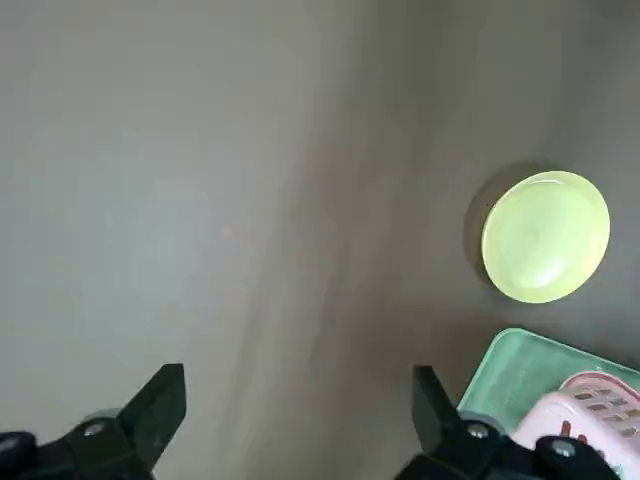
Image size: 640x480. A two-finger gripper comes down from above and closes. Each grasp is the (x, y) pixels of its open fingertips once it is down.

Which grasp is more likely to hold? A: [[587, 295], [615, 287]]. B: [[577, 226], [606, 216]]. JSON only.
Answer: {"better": "B", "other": "misses"}

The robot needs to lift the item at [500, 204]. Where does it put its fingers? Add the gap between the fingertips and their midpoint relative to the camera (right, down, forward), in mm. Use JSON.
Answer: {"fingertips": [[557, 197], [570, 166]], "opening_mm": 45, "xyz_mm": [331, -87, 526]}

